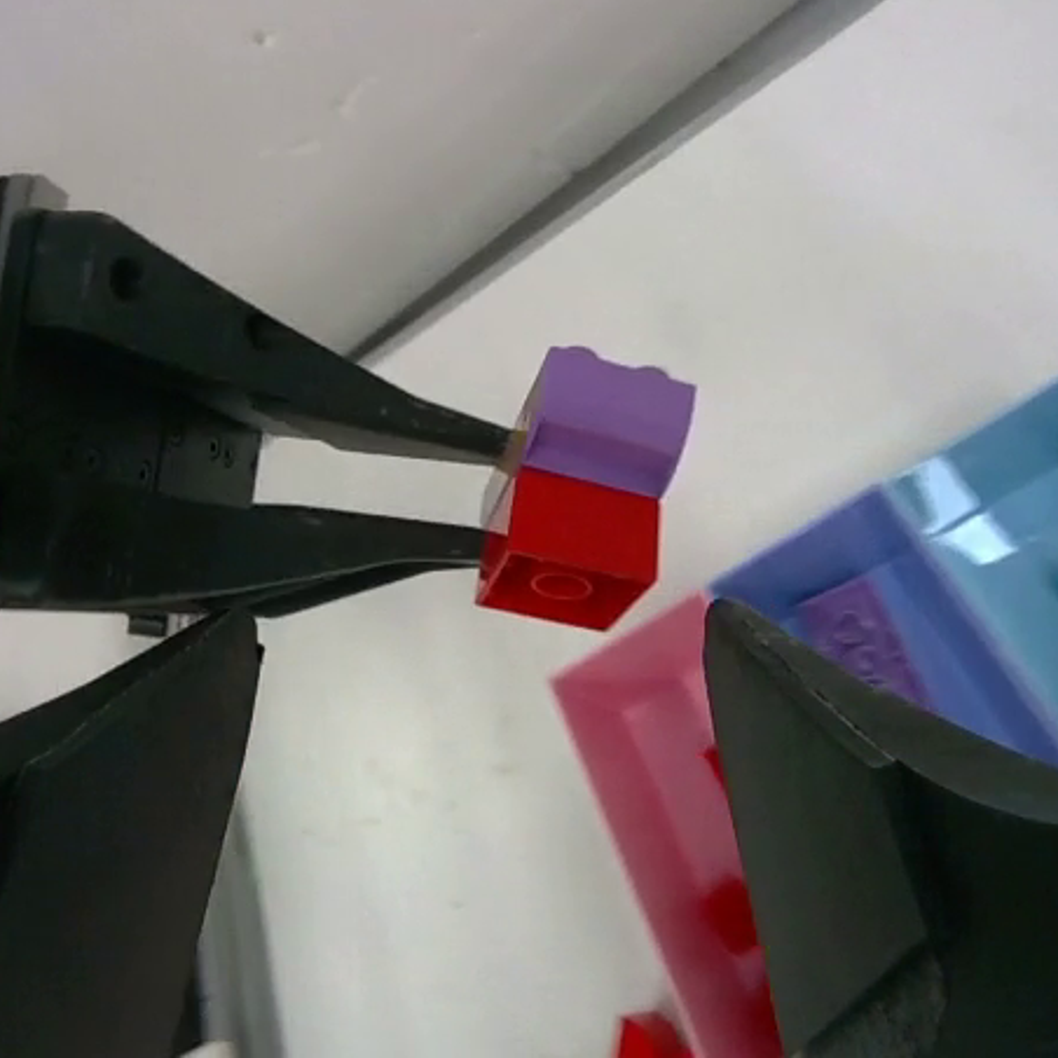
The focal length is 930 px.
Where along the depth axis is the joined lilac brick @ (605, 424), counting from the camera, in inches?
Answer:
roughly 7.3 in
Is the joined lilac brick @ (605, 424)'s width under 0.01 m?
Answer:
no
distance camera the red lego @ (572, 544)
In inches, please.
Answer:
roughly 7.3 in
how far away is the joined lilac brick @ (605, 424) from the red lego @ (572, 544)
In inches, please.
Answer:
roughly 1.0 in
